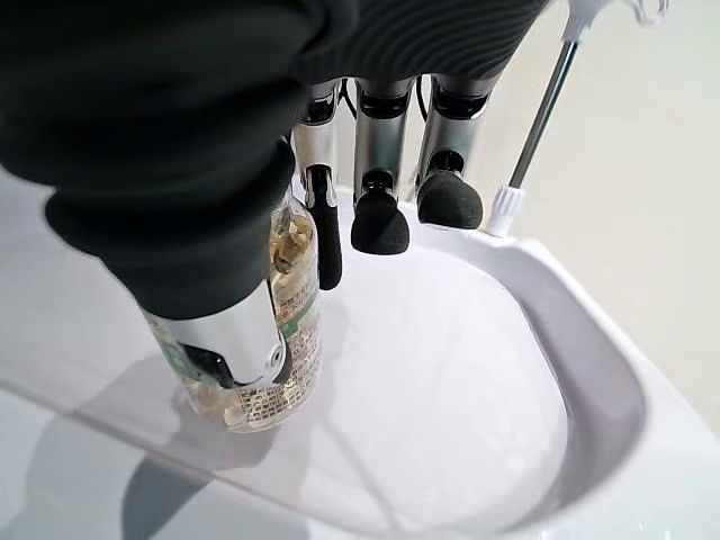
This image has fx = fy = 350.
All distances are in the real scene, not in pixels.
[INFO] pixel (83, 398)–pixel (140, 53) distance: 6.4 inches.
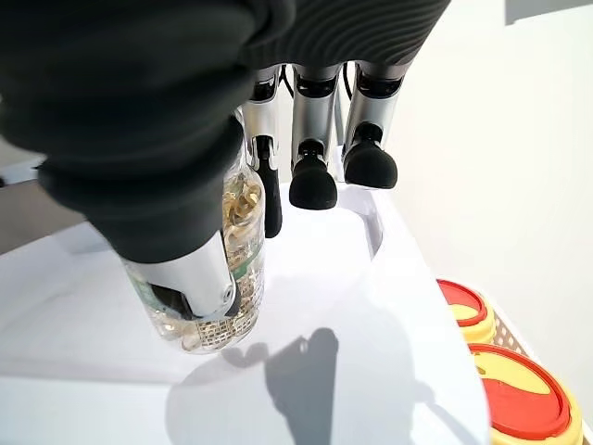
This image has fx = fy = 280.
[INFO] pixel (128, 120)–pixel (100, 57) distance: 0.4 inches.
